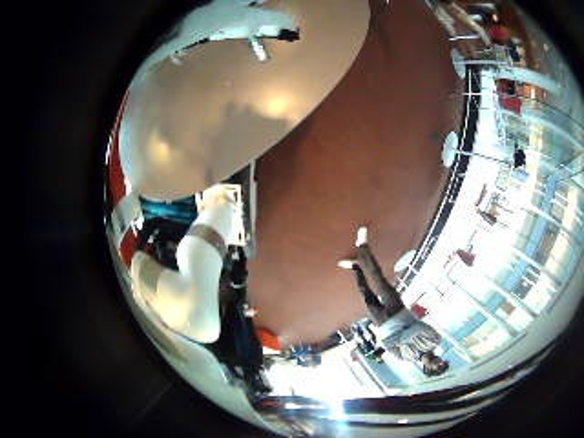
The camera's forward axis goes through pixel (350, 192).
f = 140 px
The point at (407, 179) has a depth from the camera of 1.64m.
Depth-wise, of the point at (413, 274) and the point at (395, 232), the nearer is the point at (395, 232).
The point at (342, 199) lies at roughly 1.30m from the camera.
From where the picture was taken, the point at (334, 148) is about 1.10m away.
